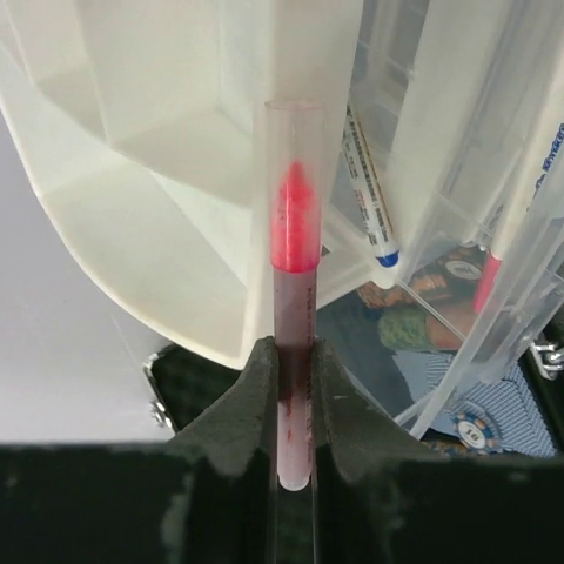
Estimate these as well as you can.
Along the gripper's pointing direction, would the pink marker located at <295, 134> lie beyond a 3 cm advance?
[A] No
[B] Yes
A

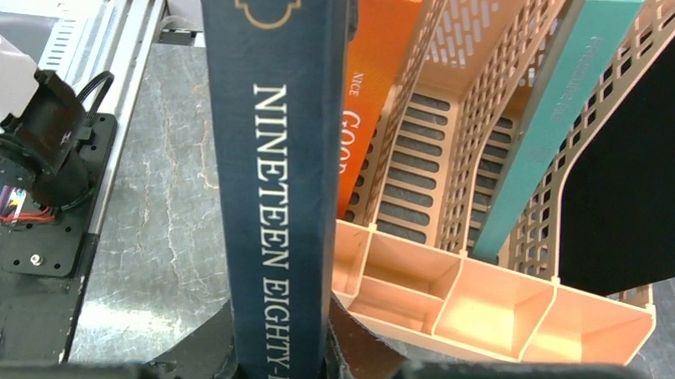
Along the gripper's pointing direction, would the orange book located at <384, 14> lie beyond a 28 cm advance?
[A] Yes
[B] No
B

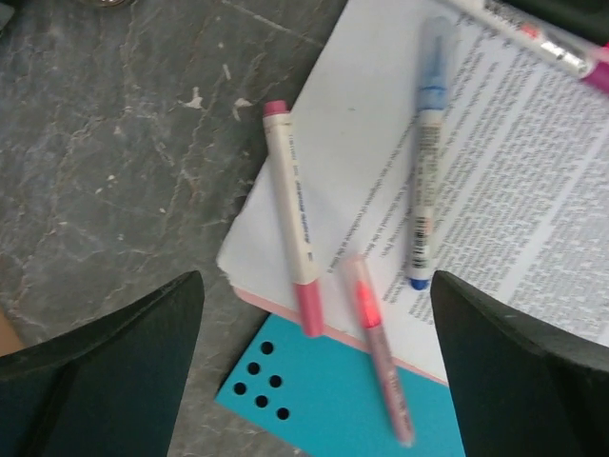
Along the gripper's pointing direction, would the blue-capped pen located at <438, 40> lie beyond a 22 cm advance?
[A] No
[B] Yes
A

